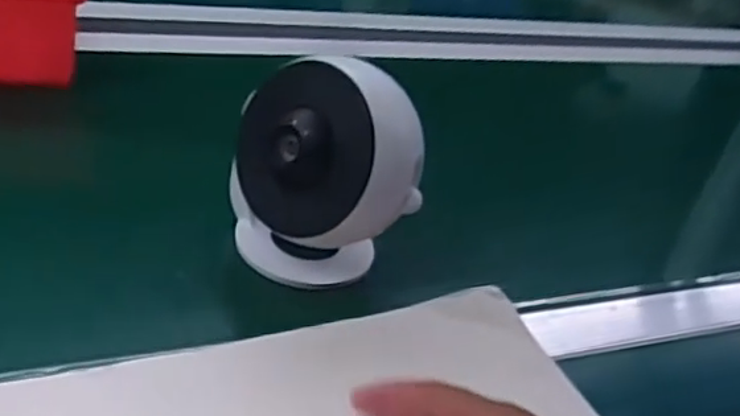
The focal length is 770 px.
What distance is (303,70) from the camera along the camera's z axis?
45.0 cm

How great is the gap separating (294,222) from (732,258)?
1.051m

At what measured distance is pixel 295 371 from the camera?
409 millimetres

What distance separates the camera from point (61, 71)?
0.601 metres

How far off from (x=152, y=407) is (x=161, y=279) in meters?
0.563

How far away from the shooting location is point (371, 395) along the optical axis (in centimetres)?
35.2

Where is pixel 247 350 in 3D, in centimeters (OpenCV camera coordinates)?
(-6.7, 7.8, 41.1)

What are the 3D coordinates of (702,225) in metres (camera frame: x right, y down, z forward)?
(0.547, 0.030, 1.329)

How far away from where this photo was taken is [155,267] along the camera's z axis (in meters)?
0.921

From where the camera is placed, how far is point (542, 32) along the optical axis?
3.814ft

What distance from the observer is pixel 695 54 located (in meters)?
1.159

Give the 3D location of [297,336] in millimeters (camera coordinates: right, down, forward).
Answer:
(-41, 72, 427)

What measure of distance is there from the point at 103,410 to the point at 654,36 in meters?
1.001

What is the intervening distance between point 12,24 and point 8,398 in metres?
0.331

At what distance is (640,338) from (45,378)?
36.2cm

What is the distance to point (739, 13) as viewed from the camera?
1.914 metres

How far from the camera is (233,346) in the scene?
0.411 m
